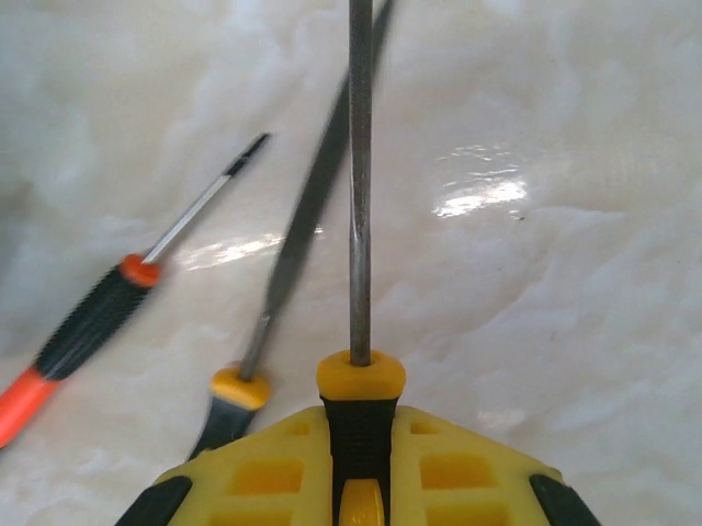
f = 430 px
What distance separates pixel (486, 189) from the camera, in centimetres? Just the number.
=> 11.8
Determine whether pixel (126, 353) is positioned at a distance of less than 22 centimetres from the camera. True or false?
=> true
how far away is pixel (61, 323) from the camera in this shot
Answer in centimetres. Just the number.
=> 12.4
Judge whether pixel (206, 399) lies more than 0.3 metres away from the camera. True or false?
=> false
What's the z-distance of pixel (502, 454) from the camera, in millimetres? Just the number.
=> 70
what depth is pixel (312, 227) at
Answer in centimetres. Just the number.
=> 12.2
